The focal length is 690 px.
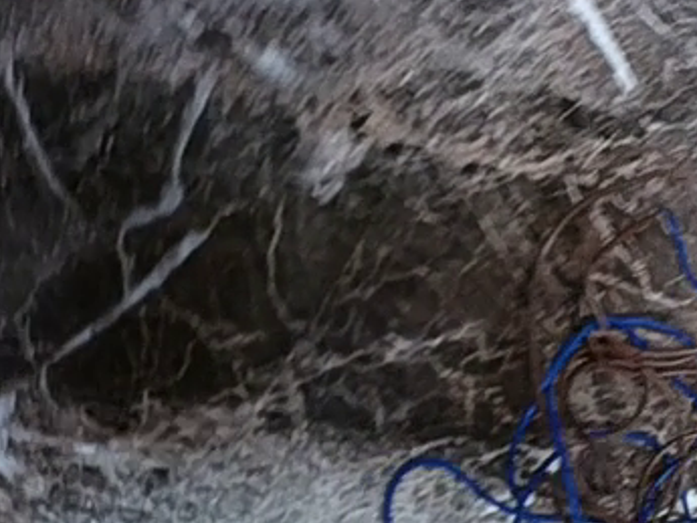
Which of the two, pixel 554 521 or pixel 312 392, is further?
pixel 554 521

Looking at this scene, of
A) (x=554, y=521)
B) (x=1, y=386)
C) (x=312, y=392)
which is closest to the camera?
(x=1, y=386)

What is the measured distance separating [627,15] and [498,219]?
7.4cm

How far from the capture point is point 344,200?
0.155 meters

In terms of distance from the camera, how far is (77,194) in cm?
13.8

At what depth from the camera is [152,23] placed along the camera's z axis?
141 mm

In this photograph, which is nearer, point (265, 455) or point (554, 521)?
point (265, 455)

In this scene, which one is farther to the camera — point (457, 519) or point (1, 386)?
point (457, 519)

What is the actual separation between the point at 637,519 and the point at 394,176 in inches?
4.91

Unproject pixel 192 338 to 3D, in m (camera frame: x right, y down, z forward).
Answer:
(-0.033, 0.017, 0.146)

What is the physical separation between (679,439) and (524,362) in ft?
0.214

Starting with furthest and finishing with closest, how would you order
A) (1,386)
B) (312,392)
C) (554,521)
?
(554,521)
(312,392)
(1,386)

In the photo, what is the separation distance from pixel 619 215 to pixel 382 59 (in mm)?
76

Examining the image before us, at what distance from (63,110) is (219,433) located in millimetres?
78

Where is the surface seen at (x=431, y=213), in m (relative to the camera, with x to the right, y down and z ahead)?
(0.019, -0.011, 0.161)

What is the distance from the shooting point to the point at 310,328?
154 mm

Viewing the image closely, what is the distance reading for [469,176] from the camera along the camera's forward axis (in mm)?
164

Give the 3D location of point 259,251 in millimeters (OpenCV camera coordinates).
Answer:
(-19, -2, 150)

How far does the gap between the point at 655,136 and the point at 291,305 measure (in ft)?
0.372

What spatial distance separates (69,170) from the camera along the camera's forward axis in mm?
137

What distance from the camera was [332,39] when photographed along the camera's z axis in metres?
0.153

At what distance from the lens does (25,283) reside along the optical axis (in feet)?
0.442

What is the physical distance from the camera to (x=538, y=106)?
17.0 cm
